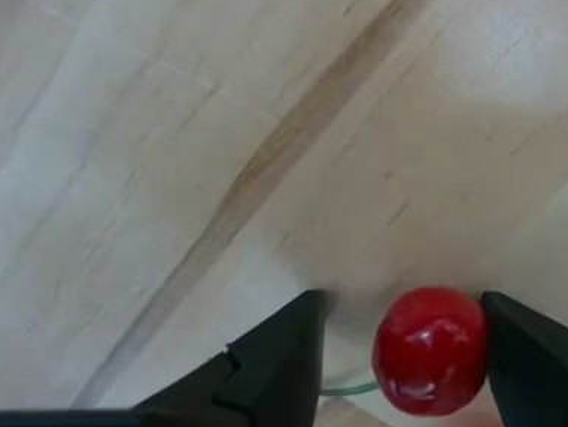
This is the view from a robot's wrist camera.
<question>Find a glossy red cherry. Give the pixel, then the depth in mm.</question>
<answer>column 433, row 350, 87 mm</answer>
<question>please estimate depth for the point at column 243, row 294
Measure in mm.</question>
<answer>111 mm</answer>
<question>How far does the point at column 102, row 194 lie from the point of view of this shot? Measure in mm.</question>
<answer>106 mm</answer>
